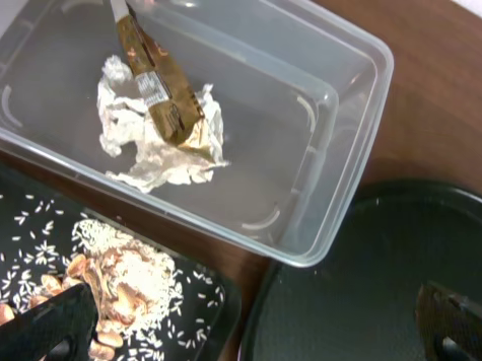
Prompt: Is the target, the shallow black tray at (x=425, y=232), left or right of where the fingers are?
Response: The shallow black tray at (x=425, y=232)? right.

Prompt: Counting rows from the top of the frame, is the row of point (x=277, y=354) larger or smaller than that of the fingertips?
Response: The row number is larger for point (x=277, y=354).

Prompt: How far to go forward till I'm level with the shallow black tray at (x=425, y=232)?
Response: Roughly 217 mm.

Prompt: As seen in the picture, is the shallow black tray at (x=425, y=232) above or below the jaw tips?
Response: In the picture, the shallow black tray at (x=425, y=232) is above the jaw tips.

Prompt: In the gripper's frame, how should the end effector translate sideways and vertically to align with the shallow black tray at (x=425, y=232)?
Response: Shift 176 mm right and 127 mm down.

